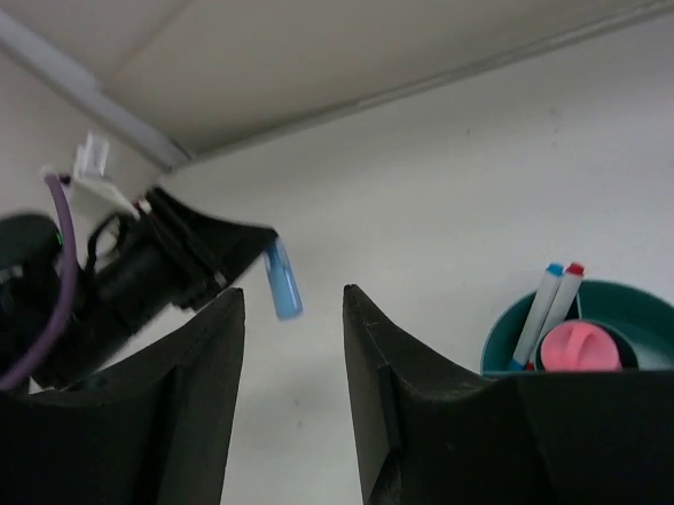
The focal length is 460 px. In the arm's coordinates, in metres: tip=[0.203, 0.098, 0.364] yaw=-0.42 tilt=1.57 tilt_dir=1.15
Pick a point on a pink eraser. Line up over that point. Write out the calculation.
Pink eraser: at (578, 345)
Going straight down, the gripper lands at: (527, 486)
Offset right in the picture ≈ 0.076 m
Offset up in the picture ≈ 0.041 m
Picture right, in the arm's axes = (cos(yaw), sin(yaw)) = (cos(-0.42), sin(-0.42)) = (0.913, -0.408)
Picture up, in the arm's axes = (-sin(yaw), cos(yaw)) = (0.408, 0.913)
Move = offset right × picture right + offset up × picture up = 0.076 × (0.913, -0.408) + 0.041 × (0.408, 0.913) = (0.086, 0.006) m
Target = tip + move = (0.203, 0.098) + (0.086, 0.006) = (0.289, 0.104) m
Distance to move = √(0.086² + 0.006²) = 0.086 m
Lined up before moving (within 0.02 m)? 0.086 ≥ 0.02, so no
